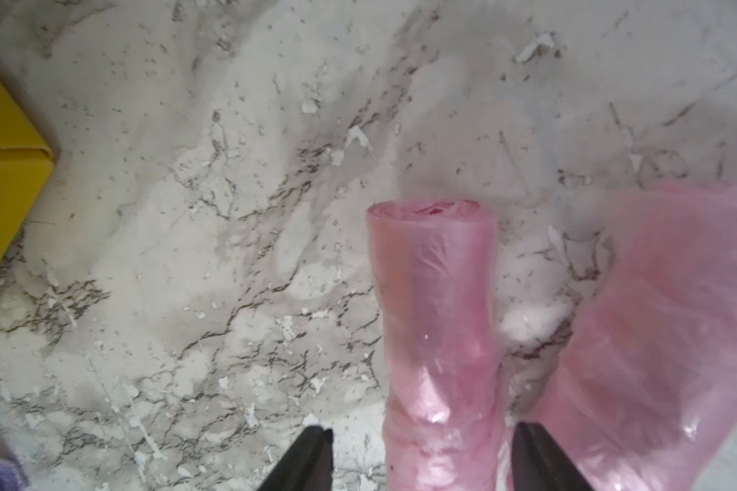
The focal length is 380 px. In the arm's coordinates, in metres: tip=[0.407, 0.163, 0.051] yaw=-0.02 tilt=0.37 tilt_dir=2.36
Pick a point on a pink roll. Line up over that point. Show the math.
Pink roll: at (436, 357)
Going straight down, the gripper lands at: (429, 409)
Error right in the image ≈ 0.002 m
Error up in the image ≈ 0.016 m
Image right, in the arm's axes = (cos(yaw), sin(yaw)) = (cos(-0.02), sin(-0.02)) = (1.000, -0.020)
Image up, in the arm's axes = (-sin(yaw), cos(yaw)) = (0.020, 1.000)
Move = error right × image right + error up × image up = 0.002 × (1.000, -0.020) + 0.016 × (0.020, 1.000) = (0.002, 0.016) m
New position = tip + move = (0.407, 0.163) + (0.002, 0.016) = (0.409, 0.179) m
Distance to move = √(0.002² + 0.016²) = 0.016 m
Lined up before moving (within 0.02 m)? 0.016 < 0.02, so yes
